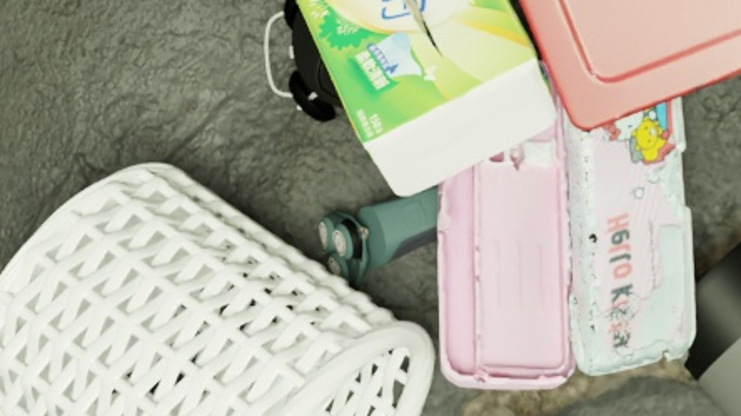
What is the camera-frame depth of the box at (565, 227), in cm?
85.6
